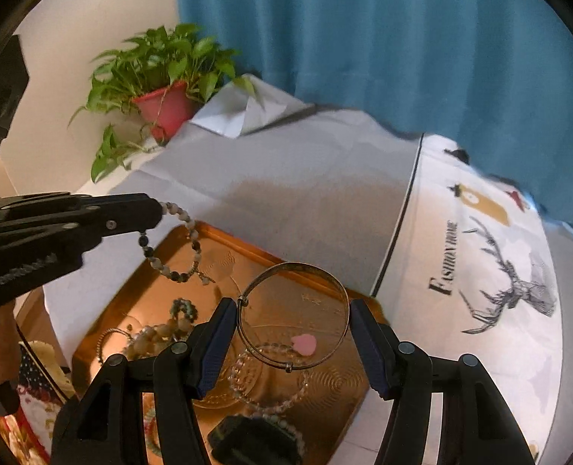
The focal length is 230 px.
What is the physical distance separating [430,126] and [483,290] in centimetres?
36.3

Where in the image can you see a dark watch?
[252, 443]

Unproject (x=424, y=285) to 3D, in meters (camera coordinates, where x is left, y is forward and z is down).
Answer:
(-0.140, 0.202, 0.053)

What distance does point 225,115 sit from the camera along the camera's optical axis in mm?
454

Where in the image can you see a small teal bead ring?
(183, 309)

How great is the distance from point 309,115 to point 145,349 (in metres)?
0.560

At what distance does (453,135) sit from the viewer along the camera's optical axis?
379 millimetres

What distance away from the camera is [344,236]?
0.831 ft

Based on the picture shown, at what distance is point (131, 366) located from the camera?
0.062 metres

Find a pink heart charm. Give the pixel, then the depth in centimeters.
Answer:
(304, 343), 17.2 centimeters

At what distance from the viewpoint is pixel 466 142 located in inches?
13.80

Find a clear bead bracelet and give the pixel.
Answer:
(268, 374)

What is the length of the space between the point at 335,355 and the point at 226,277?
5.01 inches

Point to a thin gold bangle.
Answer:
[292,319]

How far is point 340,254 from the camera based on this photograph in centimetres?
23.7

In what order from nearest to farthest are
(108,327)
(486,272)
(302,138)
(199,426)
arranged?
(199,426) < (108,327) < (486,272) < (302,138)

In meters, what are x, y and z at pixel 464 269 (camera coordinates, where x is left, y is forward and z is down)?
(-0.205, 0.209, 0.041)

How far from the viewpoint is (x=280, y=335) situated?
181 millimetres

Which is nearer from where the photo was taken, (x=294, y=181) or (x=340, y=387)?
(x=340, y=387)

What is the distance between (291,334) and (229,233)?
139 mm

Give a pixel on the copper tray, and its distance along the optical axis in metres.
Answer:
(328, 412), 0.134 metres

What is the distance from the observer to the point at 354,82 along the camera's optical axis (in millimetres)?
428

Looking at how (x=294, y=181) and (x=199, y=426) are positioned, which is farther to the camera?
(x=294, y=181)
